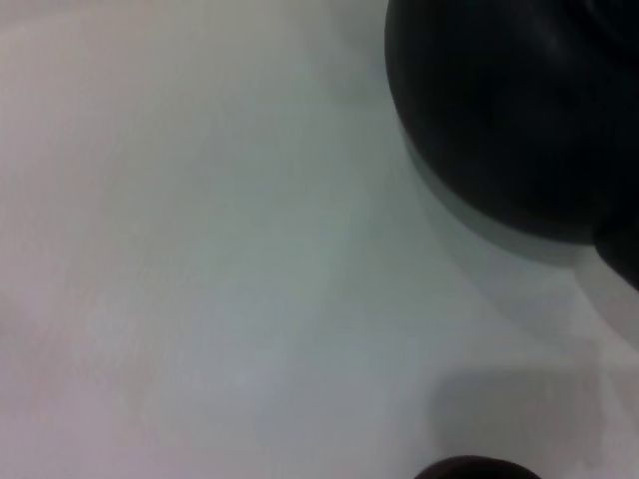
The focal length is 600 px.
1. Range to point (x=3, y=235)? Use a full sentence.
Point (x=3, y=235) appears at a camera distance of 19.3 cm.
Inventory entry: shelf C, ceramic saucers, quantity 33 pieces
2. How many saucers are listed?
33 pieces
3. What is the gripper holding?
Nothing can be seen being held, and no gripper fingers are clearly in view.
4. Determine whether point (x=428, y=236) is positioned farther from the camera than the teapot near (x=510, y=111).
yes
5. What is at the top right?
It is a rounded, smooth black object that looks like a teapot.
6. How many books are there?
There are no books in view.
